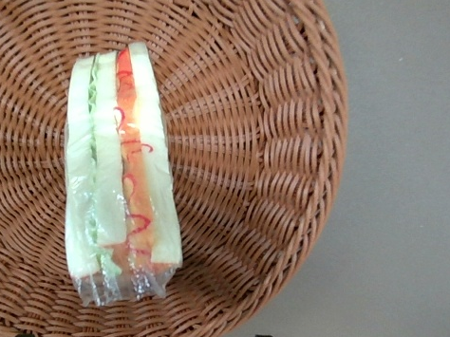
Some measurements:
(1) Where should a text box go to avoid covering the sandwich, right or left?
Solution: right
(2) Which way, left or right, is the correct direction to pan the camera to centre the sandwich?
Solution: left
